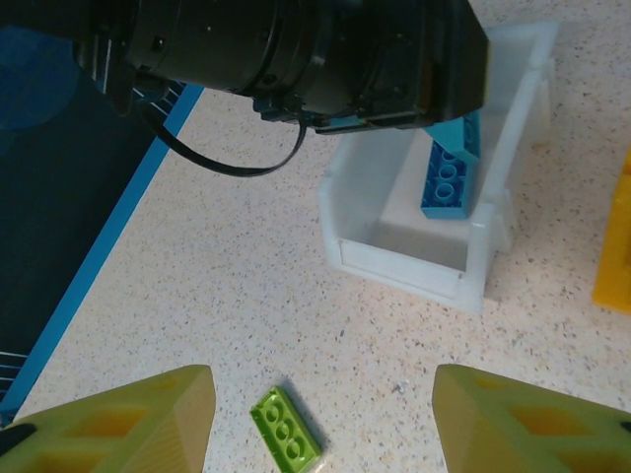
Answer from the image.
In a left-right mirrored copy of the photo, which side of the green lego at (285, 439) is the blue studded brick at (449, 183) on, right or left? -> Left.
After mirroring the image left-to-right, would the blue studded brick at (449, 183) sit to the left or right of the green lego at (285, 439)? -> Left.
